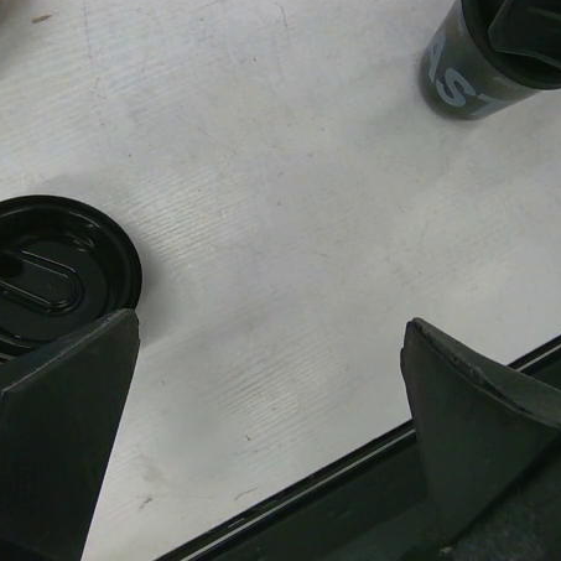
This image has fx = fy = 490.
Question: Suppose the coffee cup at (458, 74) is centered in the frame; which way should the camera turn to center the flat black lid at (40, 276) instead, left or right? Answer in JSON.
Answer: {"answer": "left"}

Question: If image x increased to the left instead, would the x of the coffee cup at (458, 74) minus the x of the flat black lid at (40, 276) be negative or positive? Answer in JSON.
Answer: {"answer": "negative"}

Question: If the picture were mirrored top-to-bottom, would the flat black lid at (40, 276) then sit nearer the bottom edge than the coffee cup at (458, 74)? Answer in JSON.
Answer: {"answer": "no"}

